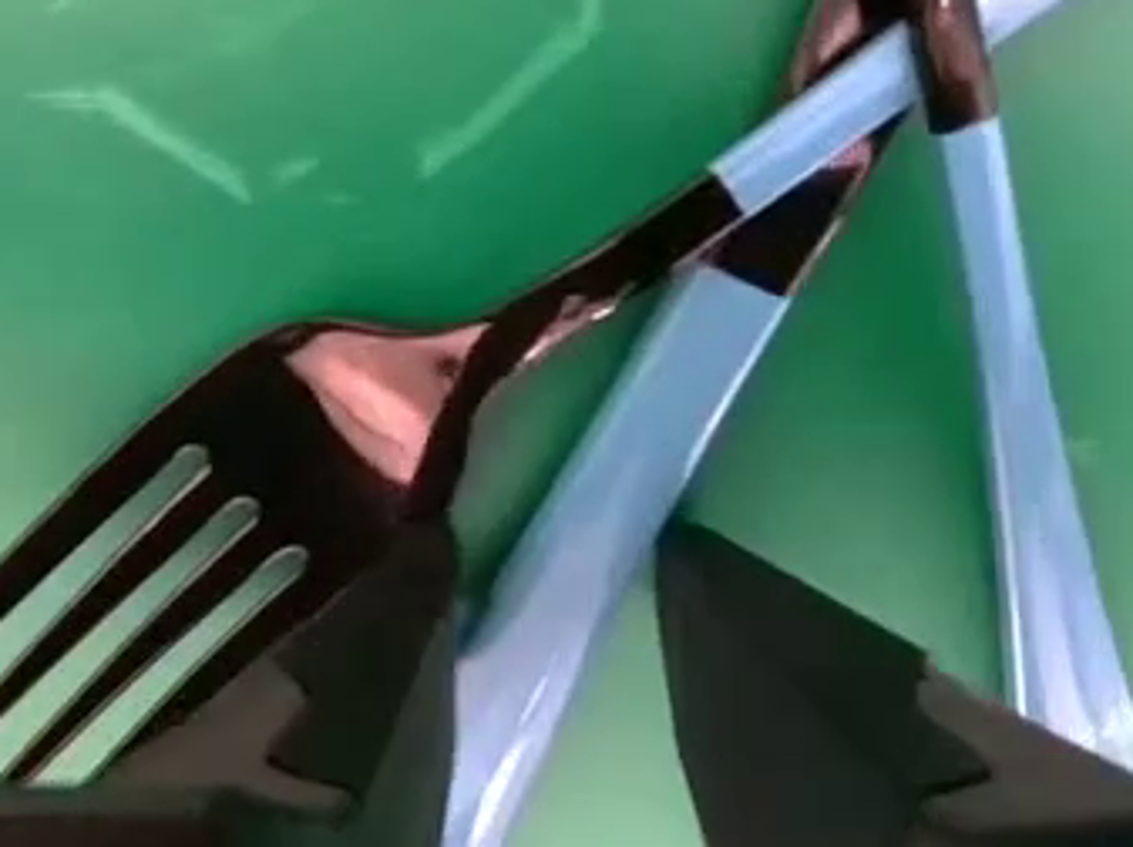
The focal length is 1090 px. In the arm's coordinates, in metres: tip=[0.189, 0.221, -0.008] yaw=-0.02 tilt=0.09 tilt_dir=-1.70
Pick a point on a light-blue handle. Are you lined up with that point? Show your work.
Light-blue handle: pixel (596, 515)
Where the gripper would land: (565, 552)
Gap right in the image ≈ 0.001 m
Gap up in the image ≈ 0.011 m
Image right, in the arm's axes = (cos(yaw), sin(yaw)) = (cos(-0.02), sin(-0.02)) = (1.000, -0.020)
Image up, in the arm's axes = (-sin(yaw), cos(yaw)) = (0.020, 1.000)
Move = gap right * image right + gap up * image up = 0.001 * (1.000, -0.020) + 0.011 * (0.020, 1.000) = (0.001, 0.011) m
New position = tip + move = (0.189, 0.221) + (0.001, 0.011) = (0.190, 0.232) m
Distance to move = sqrt(0.001^2 + 0.011^2) = 0.011 m
Lined up (within 0.02 m)? 0.011 < 0.02, so yes
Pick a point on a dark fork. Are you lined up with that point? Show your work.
Dark fork: pixel (260, 458)
Where the gripper would land: (565, 552)
Gap right in the image ≈ -0.027 m
Gap up in the image ≈ 0.016 m
Image right, in the arm's axes = (cos(yaw), sin(yaw)) = (cos(-0.02), sin(-0.02)) = (1.000, -0.020)
Image up, in the arm's axes = (-sin(yaw), cos(yaw)) = (0.020, 1.000)
Move = gap right * image right + gap up * image up = -0.027 * (1.000, -0.020) + 0.016 * (0.020, 1.000) = (-0.027, 0.017) m
New position = tip + move = (0.189, 0.221) + (-0.027, 0.017) = (0.162, 0.238) m
Distance to move = sqrt((-0.027)^2 + 0.017^2) = 0.032 m
Lined up (within 0.02 m)? 0.032 >= 0.02, so no
